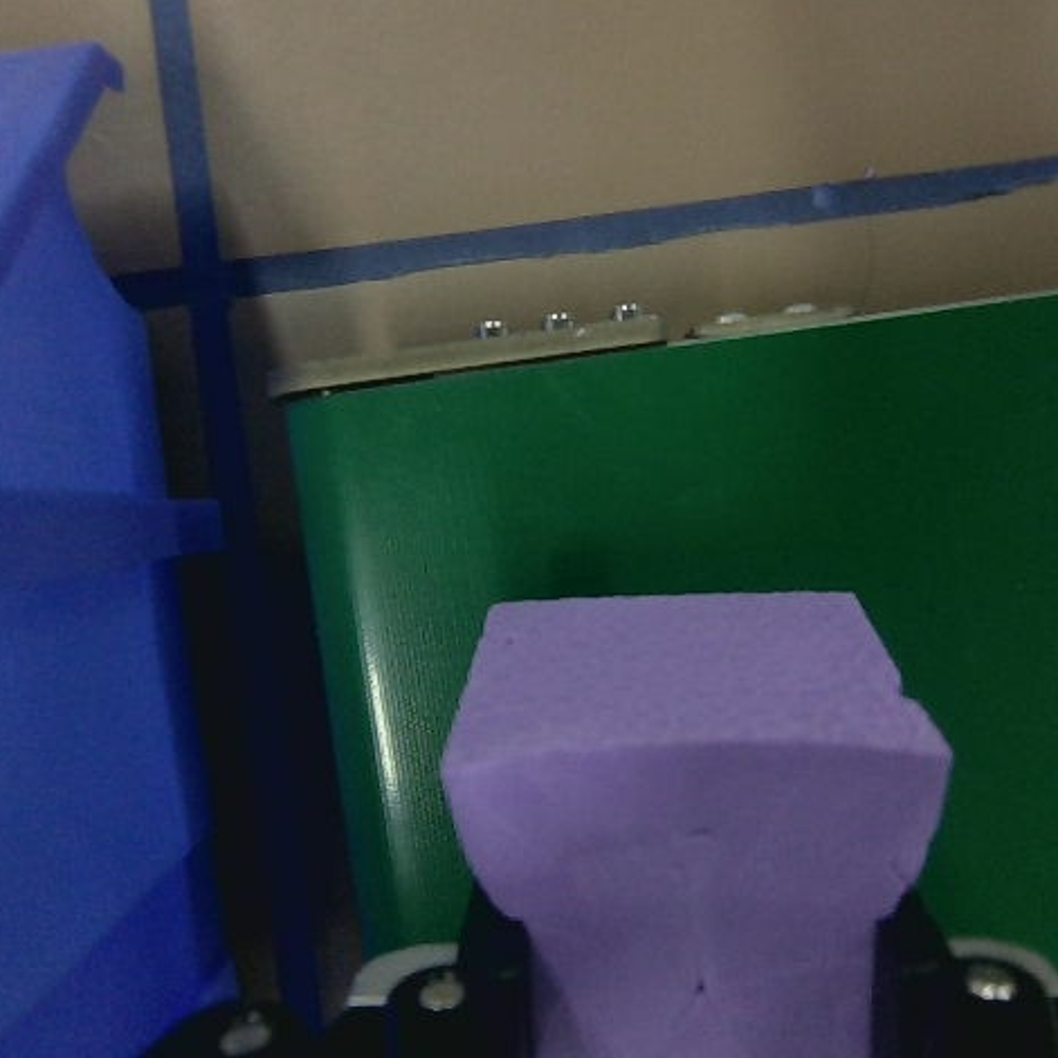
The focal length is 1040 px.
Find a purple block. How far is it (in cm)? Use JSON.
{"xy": [697, 782], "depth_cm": 12.9}
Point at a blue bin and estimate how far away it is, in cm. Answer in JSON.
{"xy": [43, 834], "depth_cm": 17.4}
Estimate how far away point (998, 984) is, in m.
0.12
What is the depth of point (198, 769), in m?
0.26
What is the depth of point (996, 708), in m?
0.21
